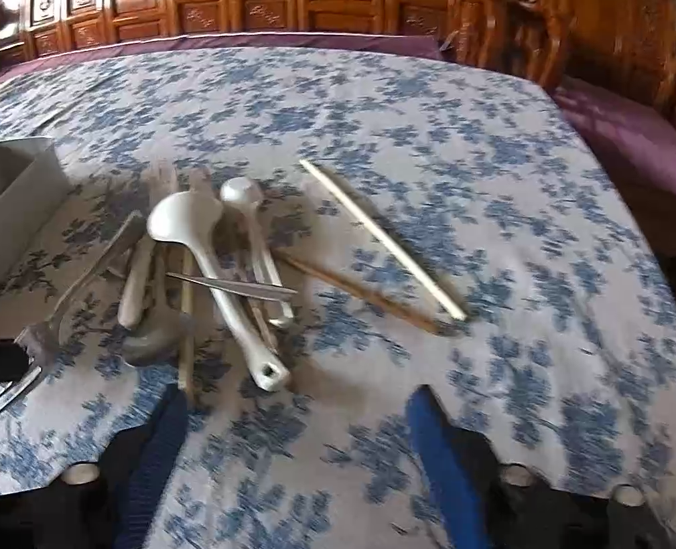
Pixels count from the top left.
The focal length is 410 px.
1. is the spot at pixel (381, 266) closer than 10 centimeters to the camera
No
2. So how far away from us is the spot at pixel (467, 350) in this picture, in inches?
8.9 inches or so.
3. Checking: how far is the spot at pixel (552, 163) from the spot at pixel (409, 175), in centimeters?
18.0 centimeters or so.
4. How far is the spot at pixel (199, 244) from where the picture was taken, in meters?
Roughly 0.246 meters from the viewpoint.
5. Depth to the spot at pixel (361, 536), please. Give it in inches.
6.1 inches.
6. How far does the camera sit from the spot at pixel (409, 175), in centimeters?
I'd say 34.6 centimeters.
